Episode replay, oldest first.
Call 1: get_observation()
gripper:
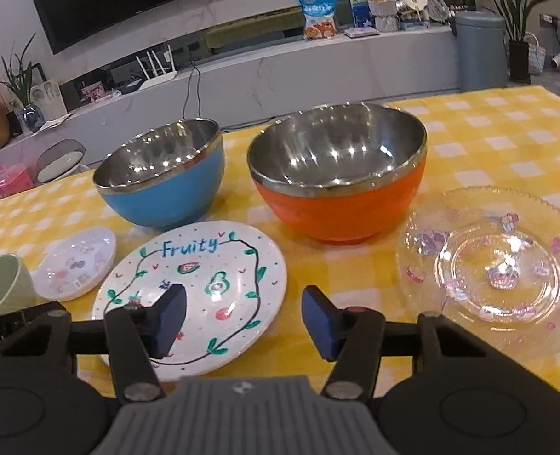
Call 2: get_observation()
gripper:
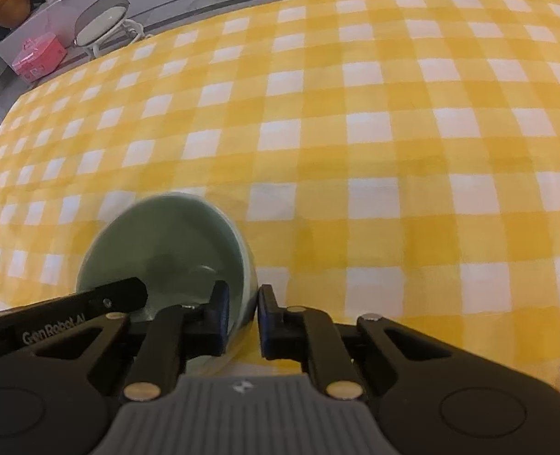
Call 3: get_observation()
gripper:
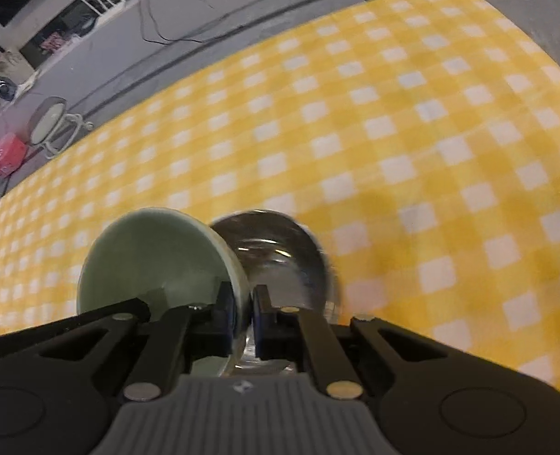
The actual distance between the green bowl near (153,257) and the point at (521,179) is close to 310 mm.
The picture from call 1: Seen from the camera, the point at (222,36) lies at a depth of 1511 mm.
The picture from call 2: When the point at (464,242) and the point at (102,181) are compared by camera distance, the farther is the point at (102,181).
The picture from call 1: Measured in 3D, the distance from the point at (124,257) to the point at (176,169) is 103 mm.
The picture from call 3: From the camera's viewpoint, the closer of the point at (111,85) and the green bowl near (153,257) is the green bowl near (153,257).
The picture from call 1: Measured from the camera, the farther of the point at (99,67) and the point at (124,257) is the point at (99,67).
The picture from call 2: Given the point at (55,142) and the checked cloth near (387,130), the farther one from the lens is the point at (55,142).
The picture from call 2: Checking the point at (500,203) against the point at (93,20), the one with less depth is the point at (500,203).
